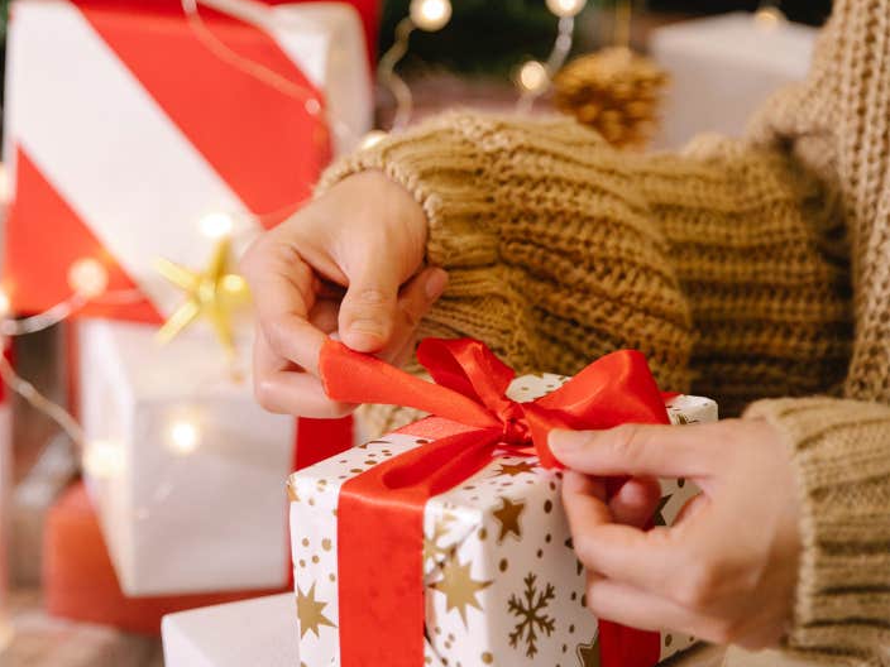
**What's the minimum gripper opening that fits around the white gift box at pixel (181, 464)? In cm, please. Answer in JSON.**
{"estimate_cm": 18.0}

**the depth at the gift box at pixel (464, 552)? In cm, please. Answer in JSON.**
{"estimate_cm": 97.3}

